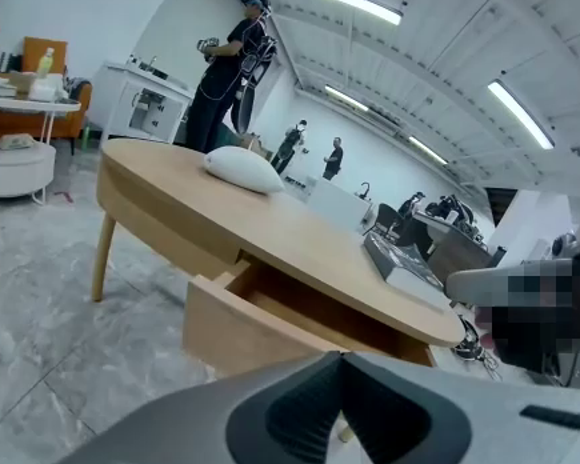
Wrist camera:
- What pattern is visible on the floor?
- The floor has a grey and white marbled pattern.
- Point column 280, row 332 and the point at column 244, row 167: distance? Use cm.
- Approx. 43.1 cm
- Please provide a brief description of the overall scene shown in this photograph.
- The photograph shows a tilted view of a bright indoor workspace, with a light wooden table in the foreground whose drawer stands open. A smooth white object and a book-like item rest on the tabletop, while several people in dark clothing stand in the background. Part of a gripper is visible along the bottom edge.
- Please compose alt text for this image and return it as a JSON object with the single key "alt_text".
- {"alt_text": "Tilted wide-angle view of a wooden table with an open drawer in a bright workspace, with people standing in the background."}
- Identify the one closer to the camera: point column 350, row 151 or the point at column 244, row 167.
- The point at column 244, row 167
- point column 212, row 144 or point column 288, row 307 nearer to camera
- Point column 288, row 307
